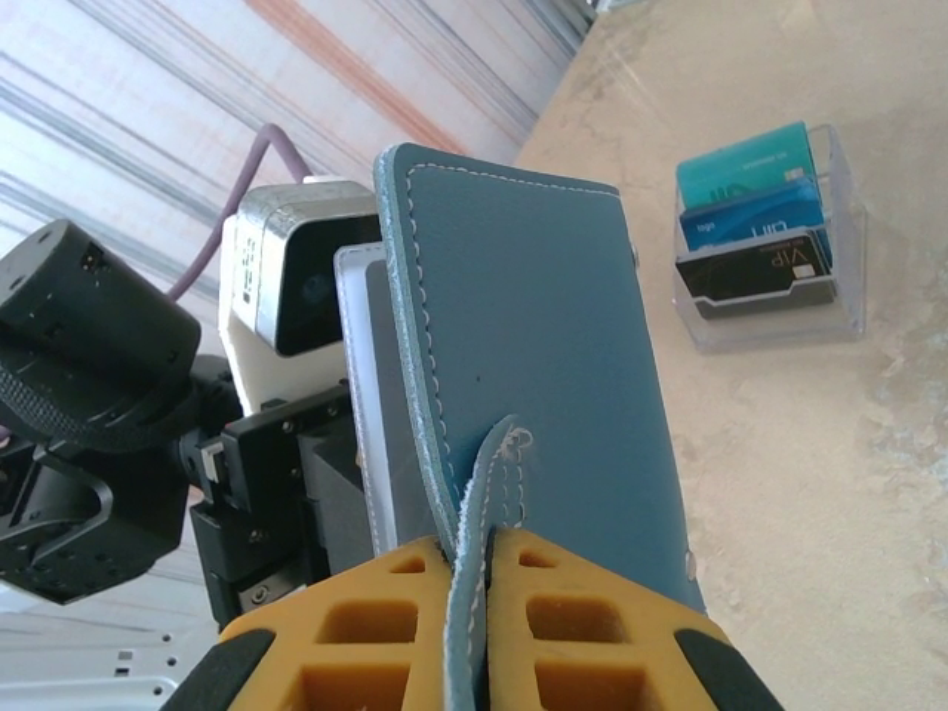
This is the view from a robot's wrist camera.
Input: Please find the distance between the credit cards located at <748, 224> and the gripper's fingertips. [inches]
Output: 14.2 in
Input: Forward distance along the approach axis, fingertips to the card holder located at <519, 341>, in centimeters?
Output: 2.7 cm
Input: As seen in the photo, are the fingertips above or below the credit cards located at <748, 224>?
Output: below
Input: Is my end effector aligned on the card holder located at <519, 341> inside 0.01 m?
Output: no
